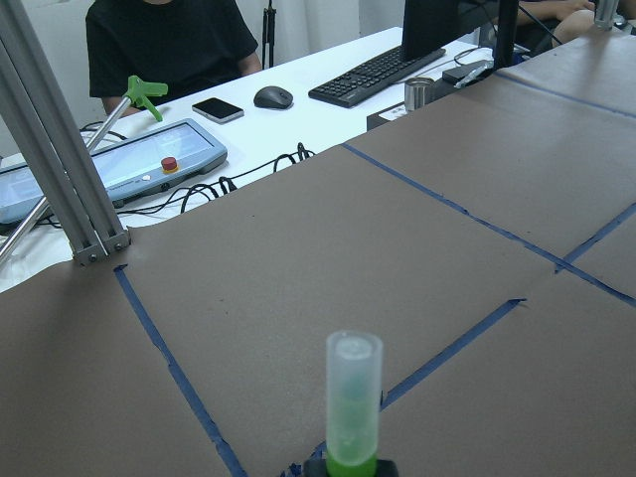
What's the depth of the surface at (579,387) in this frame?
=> roughly 15.5in
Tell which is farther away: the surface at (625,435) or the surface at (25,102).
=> the surface at (25,102)
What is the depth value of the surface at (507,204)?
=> roughly 23.7in
